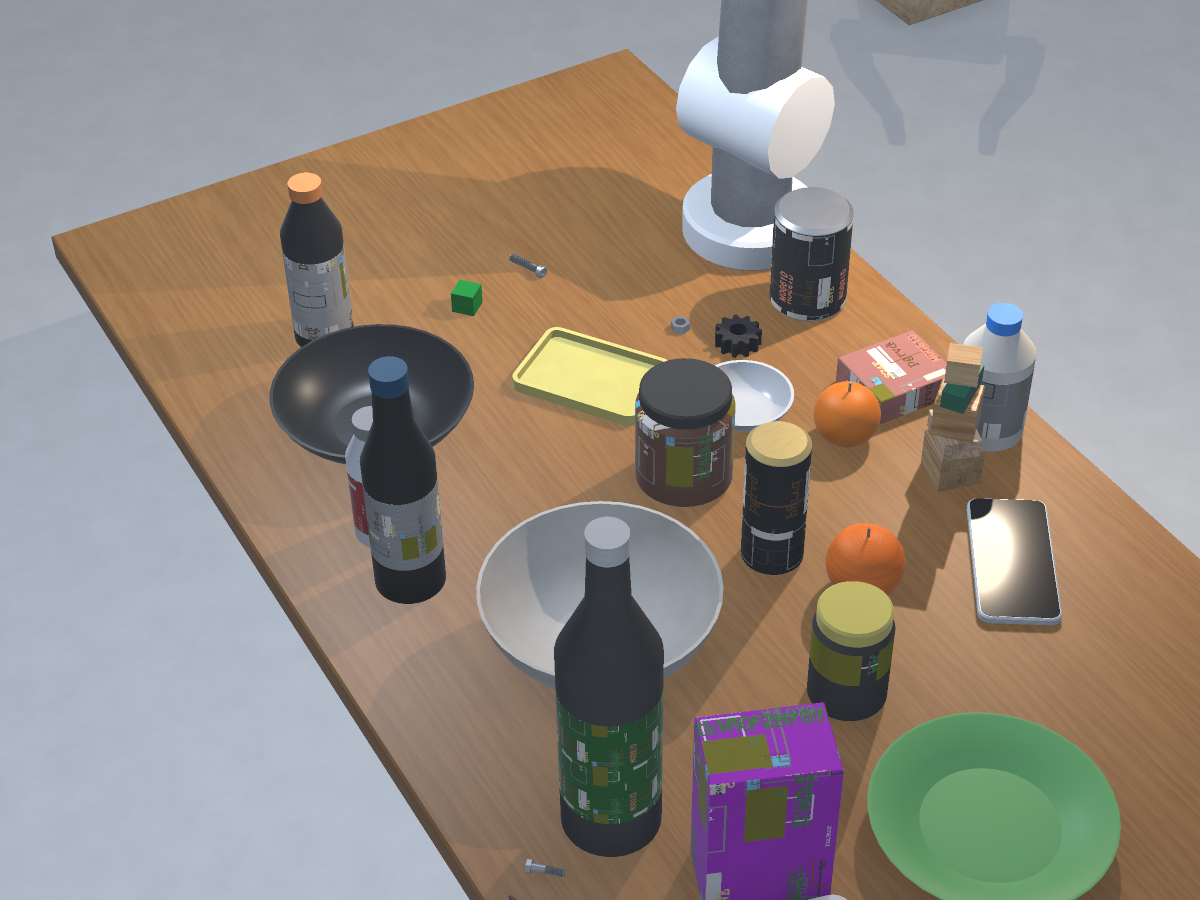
**Question:** How far apart, point to point, are the surface at 352,499 and the bowl at pixel 341,385? In metres, please. Format: JSON
**Answer:** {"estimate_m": 0.20}

**Question:** What is the true 3D distance from the surface at 217,751 to the block at pixel 955,420? In metres, please. Format: JSON
**Answer:** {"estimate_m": 1.11}

**Question:** Find the real distance, not the image one, between the surface at 88,694 and the surface at 625,591. In metres, please. Format: JSON
**Answer:** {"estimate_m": 1.35}

**Question:** How far away does the surface at 217,751 sit from the point where this was shot? In metres, please. Format: JSON
**Answer:** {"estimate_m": 2.46}

**Question:** Which is farther from the spot the photo was taken from, the surface at 1025,279 or the surface at 625,591? Format: JSON
**Answer:** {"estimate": "surface at 1025,279"}

**Question:** how far away is the block at pixel 955,420 from the camera in this shot
In metres, please. Format: JSON
**Answer:** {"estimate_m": 1.74}

**Question:** How far would I have to move to get from the surface at 633,556 to the surface at 1025,279 in a straight line? In metres, please. Format: JSON
**Answer:** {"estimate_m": 1.57}

**Question:** Range to the bowl at pixel 341,385? In metres, please. Format: JSON
**Answer:** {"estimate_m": 1.90}

